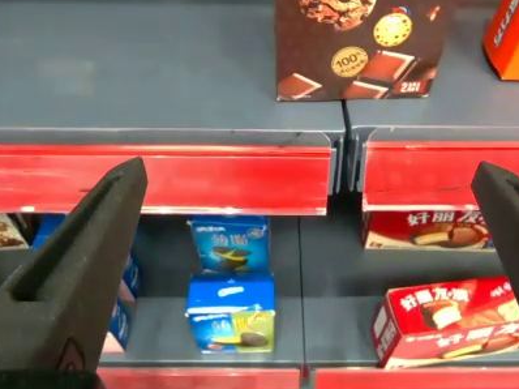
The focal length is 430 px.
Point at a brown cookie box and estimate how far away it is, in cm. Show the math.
Location: (364, 3)
Opposite edges: (275, 26), (446, 26)
Apparent size = 446 − 275 = 171 px
True size ≈ 8.3 cm
Depth = focal length × true size / apparent size = 430 × 8.3 / 171 = 20.9 cm
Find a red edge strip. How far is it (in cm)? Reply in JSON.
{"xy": [125, 380], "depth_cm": 50.6}
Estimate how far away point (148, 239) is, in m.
0.60
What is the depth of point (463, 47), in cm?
27.2
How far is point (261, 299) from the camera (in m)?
0.45
